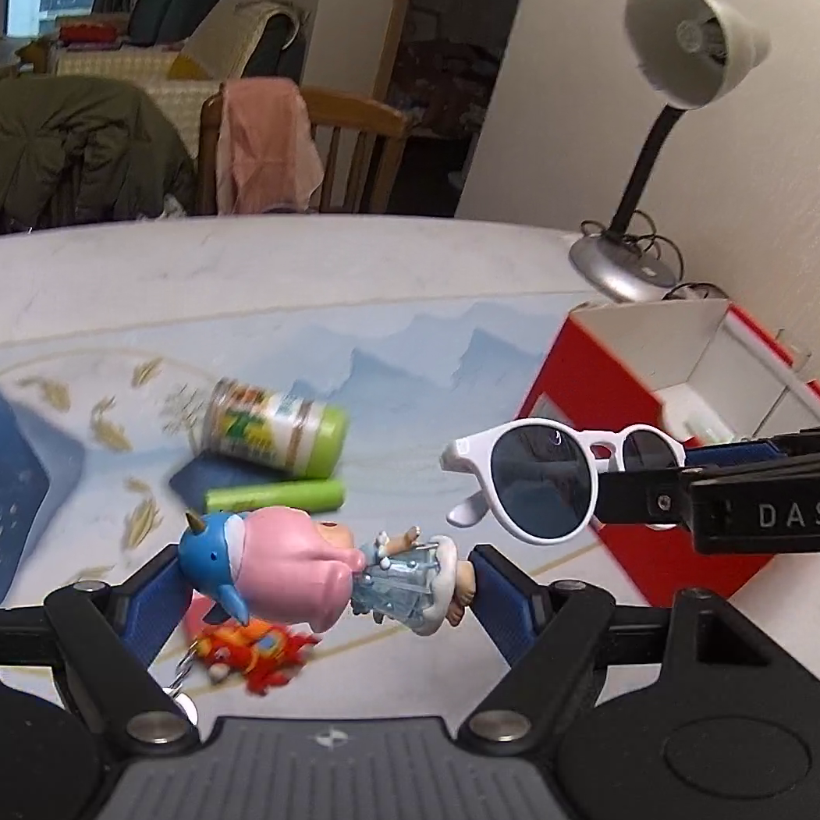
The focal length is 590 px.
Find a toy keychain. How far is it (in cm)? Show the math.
Pixel: (281, 566)
Edge pixels: (179, 558), (473, 585)
Size in the image = sqrt((473 - 179)^2 + (585 - 558)^2) = 295 px
Real size: about 6.7 cm
Depth = focal length * real size / size in the image = 590 * 6.7 / 295 = 13.4 cm
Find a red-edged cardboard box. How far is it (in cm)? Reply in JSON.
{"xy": [693, 369], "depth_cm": 53.2}
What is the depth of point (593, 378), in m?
0.350
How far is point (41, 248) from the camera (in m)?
0.500
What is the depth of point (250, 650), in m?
0.252
